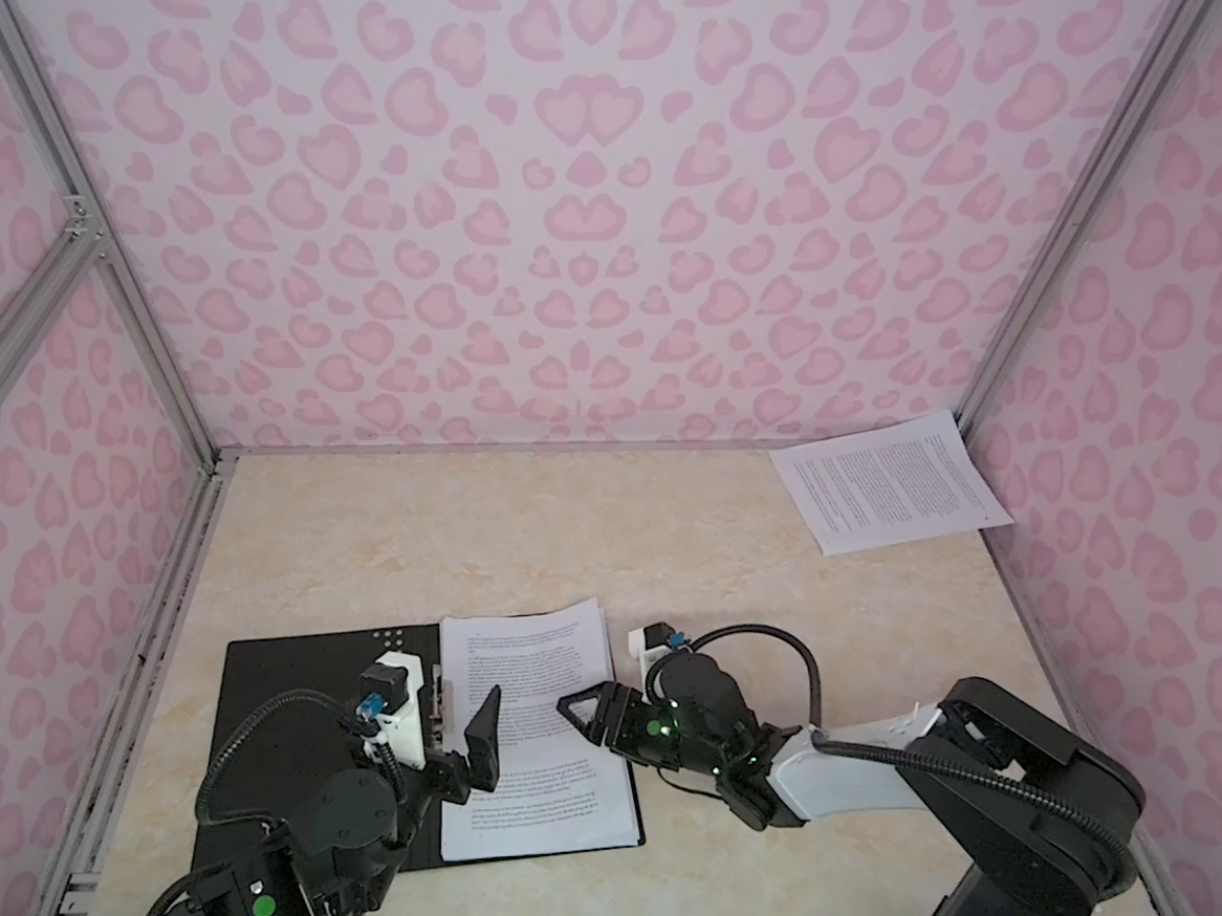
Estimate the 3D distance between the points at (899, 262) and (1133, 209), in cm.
24.7
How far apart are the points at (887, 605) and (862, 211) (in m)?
0.510
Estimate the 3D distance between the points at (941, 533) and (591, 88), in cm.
77.1
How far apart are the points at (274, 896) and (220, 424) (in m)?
0.853
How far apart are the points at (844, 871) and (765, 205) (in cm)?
78.2
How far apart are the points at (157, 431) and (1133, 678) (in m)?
1.317
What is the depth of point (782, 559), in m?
1.104
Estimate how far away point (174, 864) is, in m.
0.842
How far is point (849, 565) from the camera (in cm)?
109.2
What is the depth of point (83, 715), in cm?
96.2
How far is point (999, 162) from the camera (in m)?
0.928
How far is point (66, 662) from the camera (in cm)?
93.2
